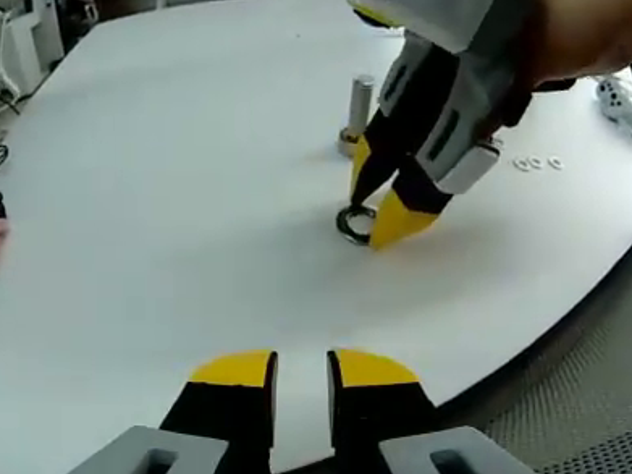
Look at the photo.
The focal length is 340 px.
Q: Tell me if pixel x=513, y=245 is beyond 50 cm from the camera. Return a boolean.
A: false
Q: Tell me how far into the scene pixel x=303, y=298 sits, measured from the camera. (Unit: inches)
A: about 7.6 in
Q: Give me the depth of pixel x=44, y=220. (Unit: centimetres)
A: about 21.5 cm
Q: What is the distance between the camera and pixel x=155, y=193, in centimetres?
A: about 24.4 cm
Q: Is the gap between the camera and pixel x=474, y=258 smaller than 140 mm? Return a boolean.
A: false
